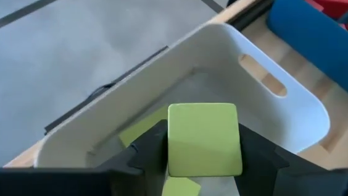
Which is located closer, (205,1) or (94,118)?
(94,118)

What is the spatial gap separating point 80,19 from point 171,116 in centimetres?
152.0

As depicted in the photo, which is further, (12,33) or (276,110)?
(12,33)

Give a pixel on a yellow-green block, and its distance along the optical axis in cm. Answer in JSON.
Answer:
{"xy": [204, 139], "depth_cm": 8.4}

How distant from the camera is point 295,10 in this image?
9.41 inches

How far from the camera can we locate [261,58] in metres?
0.18

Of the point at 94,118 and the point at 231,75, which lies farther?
the point at 231,75

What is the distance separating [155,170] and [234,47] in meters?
0.16

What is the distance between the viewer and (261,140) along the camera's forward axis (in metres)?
0.08

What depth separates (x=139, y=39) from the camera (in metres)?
1.29

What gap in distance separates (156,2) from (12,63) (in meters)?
1.00

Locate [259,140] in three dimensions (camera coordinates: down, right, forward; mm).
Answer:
(17, 34, 78)

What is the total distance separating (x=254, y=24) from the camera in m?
0.29

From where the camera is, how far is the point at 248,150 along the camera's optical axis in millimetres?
75

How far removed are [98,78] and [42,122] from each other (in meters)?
0.36

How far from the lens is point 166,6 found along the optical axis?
1.42 m

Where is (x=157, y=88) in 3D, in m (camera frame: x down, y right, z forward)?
(-0.010, -0.017, 0.210)

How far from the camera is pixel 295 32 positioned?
0.849 feet
